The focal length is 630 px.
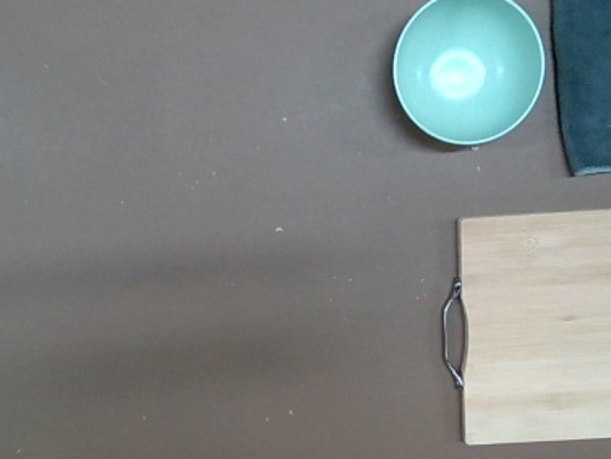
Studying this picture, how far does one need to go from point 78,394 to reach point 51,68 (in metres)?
0.335

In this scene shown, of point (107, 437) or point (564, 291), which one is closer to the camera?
point (564, 291)

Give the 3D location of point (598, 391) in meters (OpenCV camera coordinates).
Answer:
(0.302, 0.167, 0.629)

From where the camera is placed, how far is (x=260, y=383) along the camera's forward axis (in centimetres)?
65.2

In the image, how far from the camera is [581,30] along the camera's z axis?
0.595 metres

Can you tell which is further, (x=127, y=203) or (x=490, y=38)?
(x=127, y=203)

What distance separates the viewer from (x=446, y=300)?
63.3 centimetres

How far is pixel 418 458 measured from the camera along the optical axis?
65.3 centimetres

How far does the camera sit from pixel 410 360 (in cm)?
64.2

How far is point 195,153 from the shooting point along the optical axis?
627mm

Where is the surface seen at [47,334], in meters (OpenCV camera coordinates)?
(-0.270, 0.111, 0.655)

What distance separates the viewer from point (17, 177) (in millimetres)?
638

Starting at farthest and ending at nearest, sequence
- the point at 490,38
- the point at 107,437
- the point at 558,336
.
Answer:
1. the point at 107,437
2. the point at 558,336
3. the point at 490,38

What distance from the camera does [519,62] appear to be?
0.576 meters

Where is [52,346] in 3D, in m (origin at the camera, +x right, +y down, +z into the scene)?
(-0.266, 0.123, 0.656)

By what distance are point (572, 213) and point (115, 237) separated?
0.457m

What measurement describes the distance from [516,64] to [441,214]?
156 mm

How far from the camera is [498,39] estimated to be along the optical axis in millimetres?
581

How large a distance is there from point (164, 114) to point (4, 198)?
18.7 cm

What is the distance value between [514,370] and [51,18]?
0.577 metres

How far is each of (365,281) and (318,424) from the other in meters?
0.161

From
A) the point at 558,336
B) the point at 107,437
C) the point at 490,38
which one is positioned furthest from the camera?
the point at 107,437
